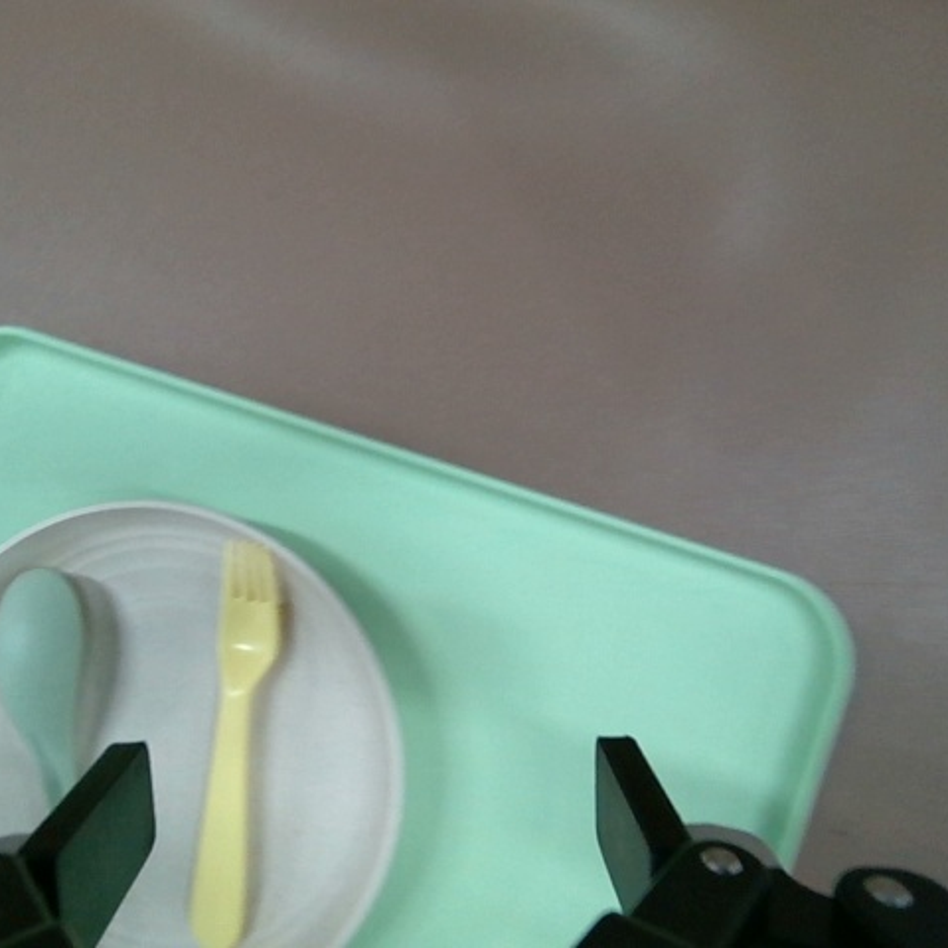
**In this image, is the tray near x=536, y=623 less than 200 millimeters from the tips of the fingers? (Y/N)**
Y

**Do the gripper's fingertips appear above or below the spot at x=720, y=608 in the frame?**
below

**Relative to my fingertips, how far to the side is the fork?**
left: 56 millimeters

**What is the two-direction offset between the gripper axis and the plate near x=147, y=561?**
left: 99 millimeters and up: 9 millimeters

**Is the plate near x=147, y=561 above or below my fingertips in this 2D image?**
above

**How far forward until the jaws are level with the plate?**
around 144 millimeters

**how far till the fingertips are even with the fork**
around 136 millimeters

